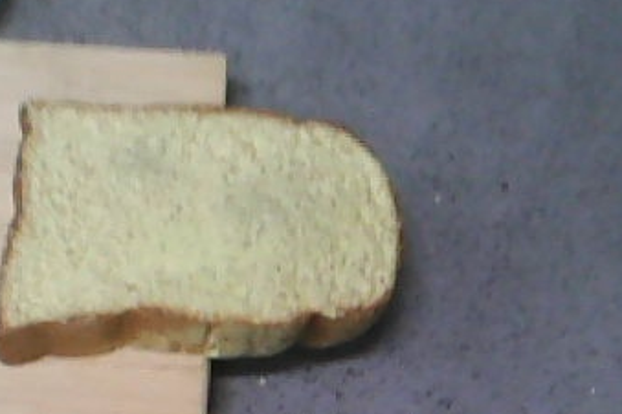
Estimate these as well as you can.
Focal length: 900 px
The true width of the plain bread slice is 139mm.
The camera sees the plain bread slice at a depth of 319mm.
